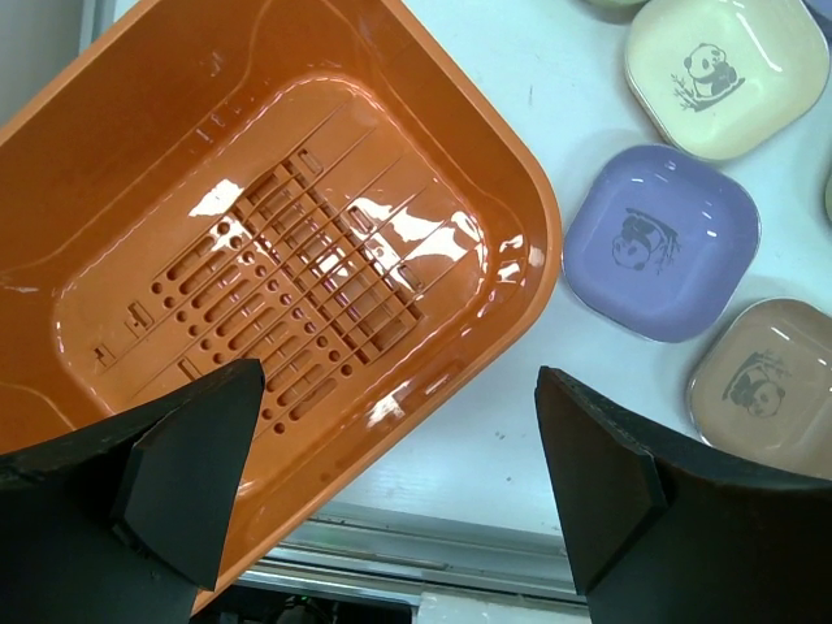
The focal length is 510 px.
Question: Would nudging the camera leftward bring the lilac plate at (663, 237) closer to the middle of the view? Format: JSON
Answer: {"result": "no"}

Question: Dragging the orange plastic bin at (278, 182) to the left in the image: away from the centre or toward the centre? Format: JSON
Answer: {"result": "away from the centre"}

